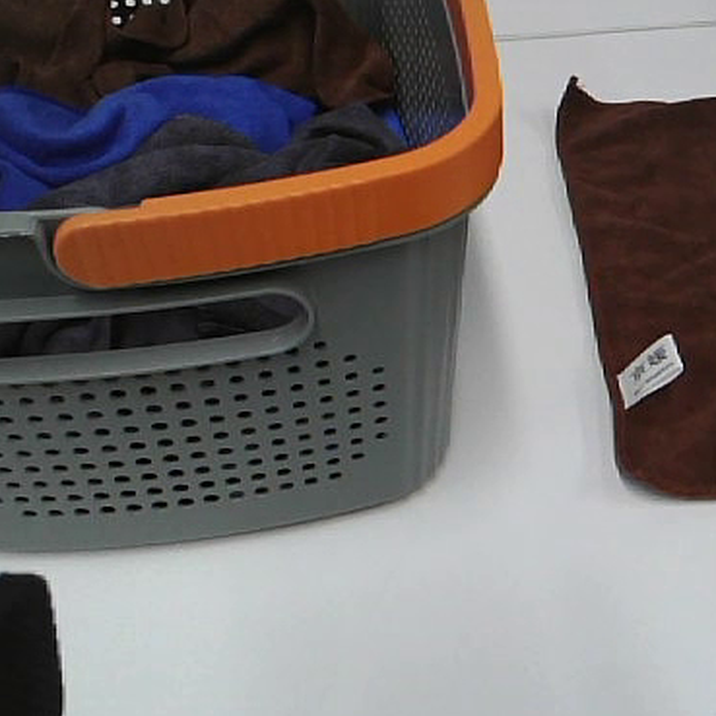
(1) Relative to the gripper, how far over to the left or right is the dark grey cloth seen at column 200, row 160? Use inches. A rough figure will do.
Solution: 4in to the left
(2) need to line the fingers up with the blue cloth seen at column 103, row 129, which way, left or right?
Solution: Left
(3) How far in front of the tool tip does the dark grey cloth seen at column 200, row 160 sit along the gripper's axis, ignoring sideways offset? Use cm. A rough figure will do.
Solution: Approx. 37cm
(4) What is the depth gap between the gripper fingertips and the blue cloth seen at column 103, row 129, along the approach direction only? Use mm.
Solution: Approx. 373mm
